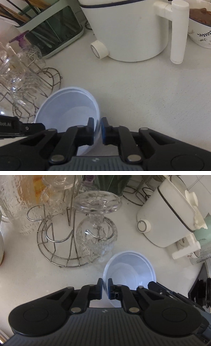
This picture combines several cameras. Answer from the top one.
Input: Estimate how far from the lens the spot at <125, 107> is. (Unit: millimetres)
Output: 211 mm.
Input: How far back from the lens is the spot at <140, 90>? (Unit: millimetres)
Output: Its depth is about 220 mm.
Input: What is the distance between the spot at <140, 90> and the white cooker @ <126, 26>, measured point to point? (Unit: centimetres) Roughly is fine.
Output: My estimate is 11 cm.
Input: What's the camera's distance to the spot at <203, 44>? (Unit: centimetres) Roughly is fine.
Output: The camera is 21 cm from the spot at <203, 44>.
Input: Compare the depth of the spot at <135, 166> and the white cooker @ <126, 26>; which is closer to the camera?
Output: The spot at <135, 166>, I think.
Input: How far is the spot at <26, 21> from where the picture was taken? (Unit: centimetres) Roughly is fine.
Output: The camera is 27 cm from the spot at <26, 21>.
